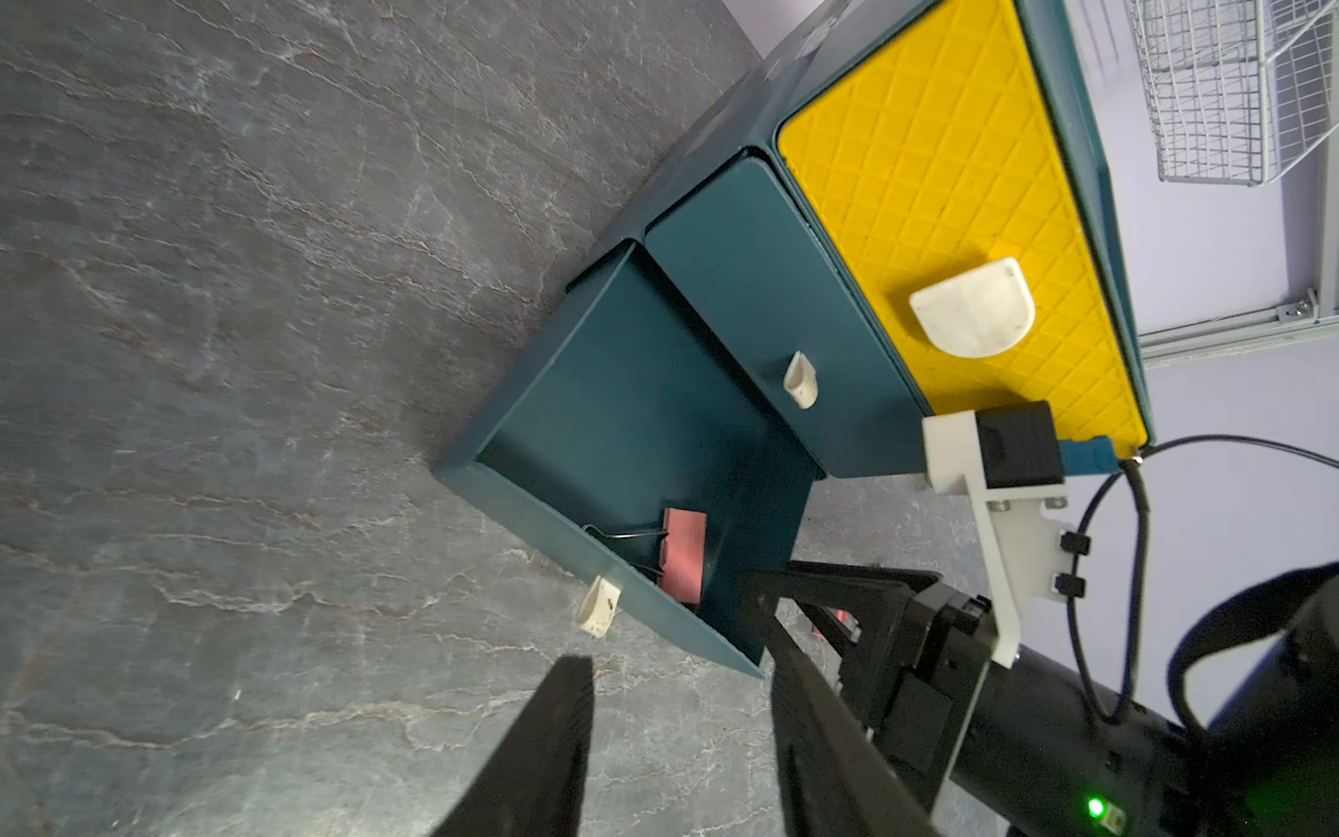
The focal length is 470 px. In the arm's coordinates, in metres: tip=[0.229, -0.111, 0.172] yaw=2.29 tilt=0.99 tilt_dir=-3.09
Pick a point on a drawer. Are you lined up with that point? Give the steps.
Drawer: at (736, 248)
Spot straight below the gripper: (430, 605)
Offset right in the image ~ 0.069 m
Offset up in the image ~ 0.138 m
Image right, in the arm's axes = (cos(yaw), sin(yaw)) = (cos(2.29), sin(2.29)) = (-0.659, 0.752)
Image up, in the arm's axes = (-sin(yaw), cos(yaw)) = (-0.752, -0.659)
Move = offset right * image right + offset up * image up = 0.069 * (-0.659, 0.752) + 0.138 * (-0.752, -0.659) = (-0.149, -0.039) m
New position = tip + move = (0.229, -0.111) + (-0.149, -0.039) = (0.080, -0.150) m
Distance to move = sqrt((-0.149)**2 + (-0.039)**2) = 0.154 m
Lined up (within 0.02 m)? 0.154 >= 0.02, so no
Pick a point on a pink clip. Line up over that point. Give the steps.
Pink clip: at (685, 524)
Spot straight below the gripper: (430, 605)
Offset right in the image ~ 0.140 m
Offset up in the image ~ 0.034 m
Image right, in the arm's axes = (cos(yaw), sin(yaw)) = (cos(2.29), sin(2.29)) = (-0.659, 0.752)
Image up, in the arm's axes = (-sin(yaw), cos(yaw)) = (-0.752, -0.659)
Move = offset right * image right + offset up * image up = 0.140 * (-0.659, 0.752) + 0.034 * (-0.752, -0.659) = (-0.118, 0.083) m
New position = tip + move = (0.229, -0.111) + (-0.118, 0.083) = (0.111, -0.028) m
Distance to move = sqrt((-0.118)**2 + 0.083**2) = 0.144 m
Lined up before the move (within 0.02 m)? 0.144 >= 0.02, so no
